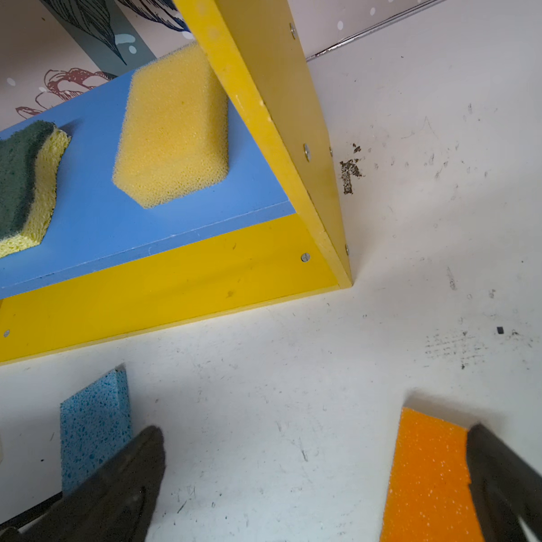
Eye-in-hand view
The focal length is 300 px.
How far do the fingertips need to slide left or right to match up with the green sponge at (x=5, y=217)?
23.1 centimetres left.
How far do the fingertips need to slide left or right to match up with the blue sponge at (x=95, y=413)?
23.2 centimetres left.
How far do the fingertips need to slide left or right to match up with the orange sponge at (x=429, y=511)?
7.6 centimetres right.
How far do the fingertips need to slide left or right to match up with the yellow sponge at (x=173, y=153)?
8.7 centimetres left.
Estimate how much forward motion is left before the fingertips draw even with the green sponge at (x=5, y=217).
Roughly 15.2 centimetres.
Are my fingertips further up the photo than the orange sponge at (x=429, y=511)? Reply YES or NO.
YES.
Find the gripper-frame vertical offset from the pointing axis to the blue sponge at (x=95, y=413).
18.1 centimetres down.
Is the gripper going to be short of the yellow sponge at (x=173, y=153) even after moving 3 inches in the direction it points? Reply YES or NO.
YES
